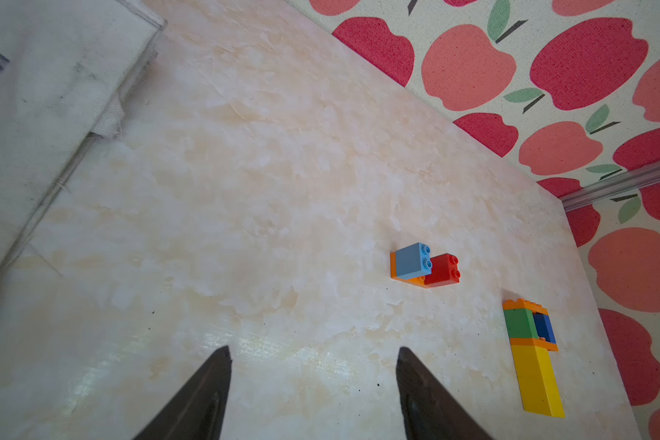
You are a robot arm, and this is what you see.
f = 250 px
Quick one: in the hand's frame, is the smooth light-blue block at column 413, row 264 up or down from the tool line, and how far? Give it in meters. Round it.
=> Down: 0.08 m
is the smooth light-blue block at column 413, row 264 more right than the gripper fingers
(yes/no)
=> Yes
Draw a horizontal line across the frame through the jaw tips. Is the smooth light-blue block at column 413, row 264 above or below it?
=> Above
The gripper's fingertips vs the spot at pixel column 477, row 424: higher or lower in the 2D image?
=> Higher
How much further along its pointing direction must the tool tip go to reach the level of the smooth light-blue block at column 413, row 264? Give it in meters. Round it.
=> 0.17 m
